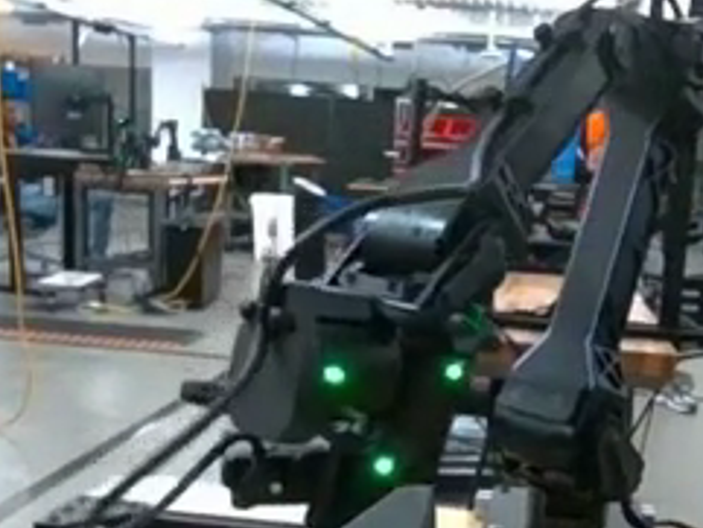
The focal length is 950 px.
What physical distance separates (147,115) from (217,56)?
49.8 cm

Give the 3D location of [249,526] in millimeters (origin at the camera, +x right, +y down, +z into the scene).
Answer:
(-76, 201, 727)

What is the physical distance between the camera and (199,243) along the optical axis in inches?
218.99

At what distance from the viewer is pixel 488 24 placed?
201.21 inches

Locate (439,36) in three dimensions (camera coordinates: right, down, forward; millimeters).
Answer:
(489, -1204, 5190)

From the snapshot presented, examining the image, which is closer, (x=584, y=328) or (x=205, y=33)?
(x=584, y=328)

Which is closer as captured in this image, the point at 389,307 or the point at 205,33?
the point at 389,307

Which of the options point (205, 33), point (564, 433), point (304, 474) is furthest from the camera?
point (205, 33)

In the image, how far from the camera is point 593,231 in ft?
2.01

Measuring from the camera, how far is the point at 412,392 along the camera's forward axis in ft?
1.59

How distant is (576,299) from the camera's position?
0.60 meters

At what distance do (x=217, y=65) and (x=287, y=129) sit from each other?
1.705 ft

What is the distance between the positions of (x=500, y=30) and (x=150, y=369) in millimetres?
2494

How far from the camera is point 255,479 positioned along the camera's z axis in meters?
0.51

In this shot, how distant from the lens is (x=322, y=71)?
5428 mm

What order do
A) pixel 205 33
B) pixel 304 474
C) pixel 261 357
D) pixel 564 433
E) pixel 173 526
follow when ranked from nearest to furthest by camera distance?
pixel 261 357 < pixel 304 474 < pixel 564 433 < pixel 173 526 < pixel 205 33

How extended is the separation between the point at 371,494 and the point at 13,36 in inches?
217.01

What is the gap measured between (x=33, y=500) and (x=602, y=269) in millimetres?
2726

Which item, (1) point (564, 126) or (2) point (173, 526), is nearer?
(1) point (564, 126)

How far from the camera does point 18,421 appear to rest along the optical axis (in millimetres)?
3752

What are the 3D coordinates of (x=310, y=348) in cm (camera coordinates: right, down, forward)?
(-1.7, 4.0, 44.4)

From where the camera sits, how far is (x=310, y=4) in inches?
208.27

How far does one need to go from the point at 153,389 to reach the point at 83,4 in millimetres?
2324
